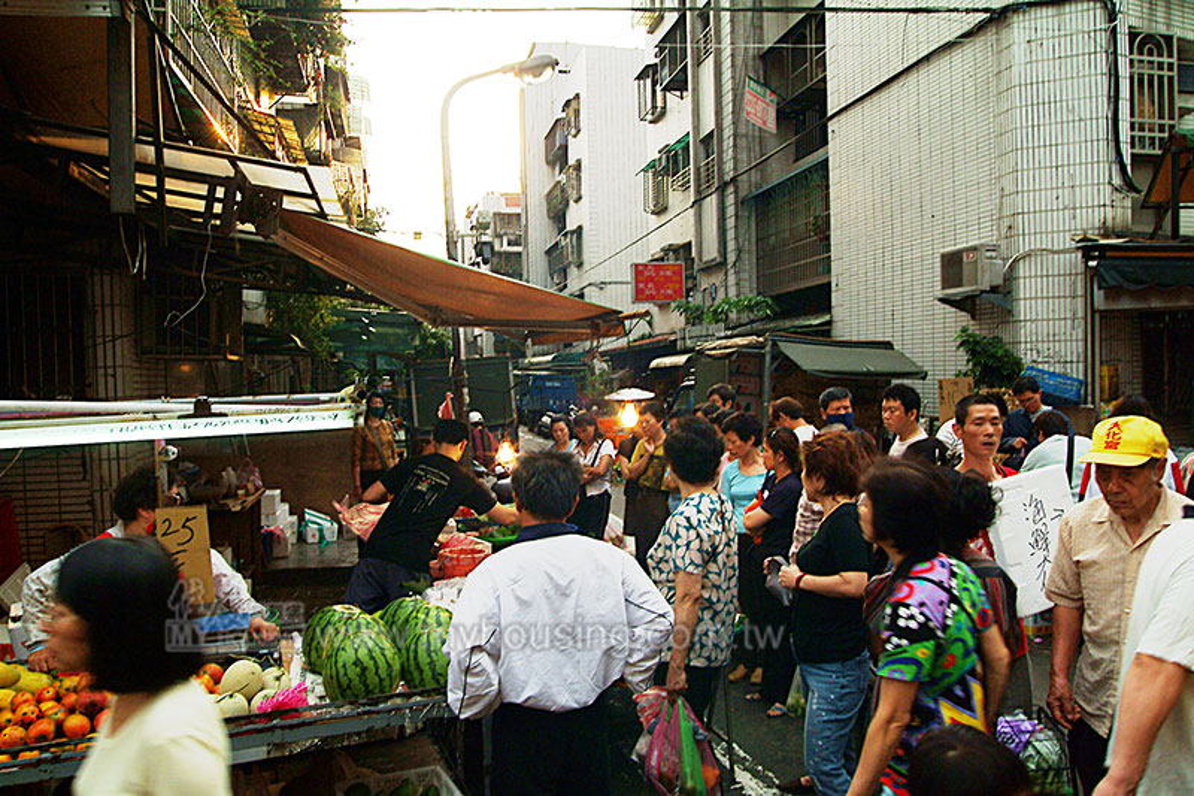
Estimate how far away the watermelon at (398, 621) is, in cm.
381.4
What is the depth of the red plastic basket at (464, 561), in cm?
550.4
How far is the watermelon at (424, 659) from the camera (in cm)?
351.0
